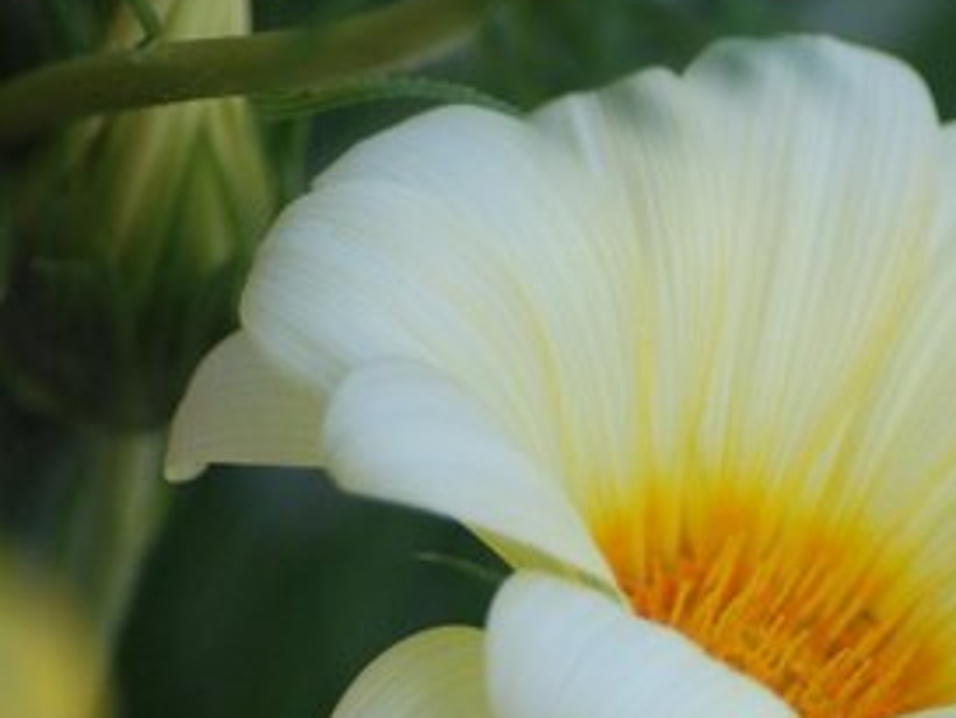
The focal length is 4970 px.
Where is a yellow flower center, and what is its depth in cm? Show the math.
Position in the image: (782, 607)
Opposite edges: (611, 513), (940, 695)
Size in pixels = √((940 - 611)² + (695 - 513)²) = 376 px
True size ≈ 2.2 cm
Distance = focal length × true size / size in pixels = 4970 × 2.2 / 376 = 29.1 cm
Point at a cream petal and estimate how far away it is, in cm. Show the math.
Position in the image: (761, 246)
Opposite edges: (744, 478), (779, 40)
Size in pixels = √((779 - 744)² + (478 - 40)²) = 439 px
True size ≈ 2.5 cm
Distance = focal length × true size / size in pixels = 4970 × 2.5 / 439 = 28.3 cm
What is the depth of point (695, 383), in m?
0.282
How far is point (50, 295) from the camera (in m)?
0.270
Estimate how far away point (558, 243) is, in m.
0.267
